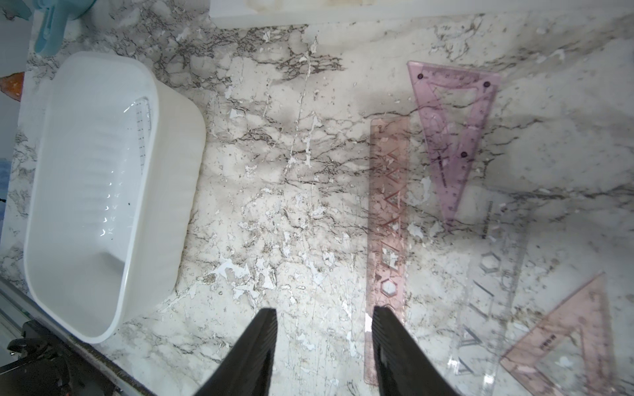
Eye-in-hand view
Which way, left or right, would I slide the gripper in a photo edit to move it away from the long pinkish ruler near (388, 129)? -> left
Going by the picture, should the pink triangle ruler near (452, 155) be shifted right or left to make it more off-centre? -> right
